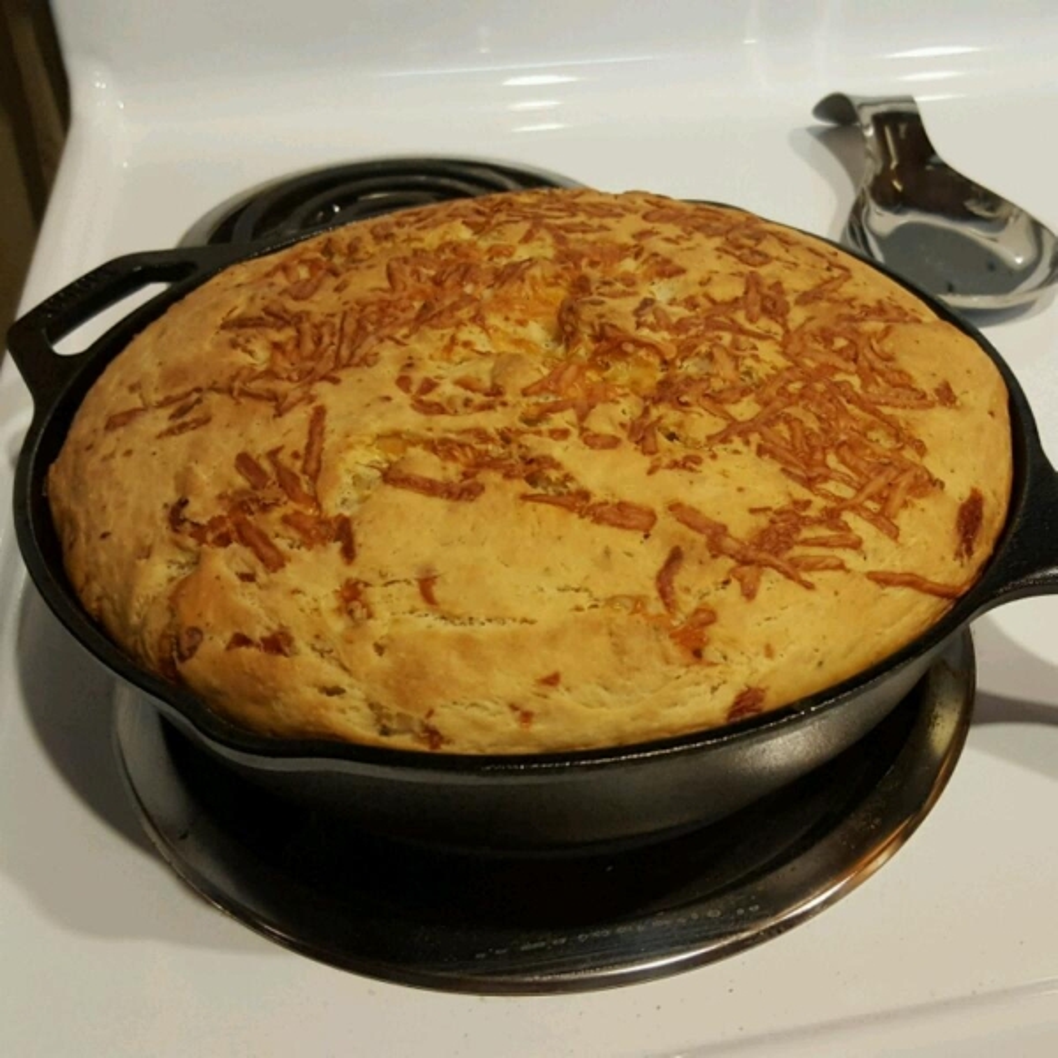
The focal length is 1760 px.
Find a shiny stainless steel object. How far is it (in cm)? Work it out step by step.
Pixel: (938, 214)
Endpoints: (819, 103), (1027, 302)
Span in the image = √((1027 − 819)² + (302 − 103)²) = 288 px
Real span ≈ 11.4 cm
Depth = focal length × real span / span in the image = 1760 × 11.4 / 288 = 69.7 cm
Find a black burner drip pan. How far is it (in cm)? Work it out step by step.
Pixel: (547, 894)
Endpoints: (187, 880), (928, 810)
Span in the image = √((928 − 187)² + (880 − 810)²) = 744 px
Real span ≈ 19.5 cm
Depth = focal length × real span / span in the image = 1760 × 19.5 / 744 = 46.1 cm
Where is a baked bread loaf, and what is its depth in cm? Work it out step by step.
Pixel: (529, 473)
Endpoints: (57, 508), (1009, 445)
Span in the image = √((1009 − 57)² + (508 − 445)²) = 954 px
Real span ≈ 24.3 cm
Depth = focal length × real span / span in the image = 1760 × 24.3 / 954 = 44.8 cm
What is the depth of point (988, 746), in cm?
49.4
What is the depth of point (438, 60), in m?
0.783
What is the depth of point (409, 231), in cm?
53.3
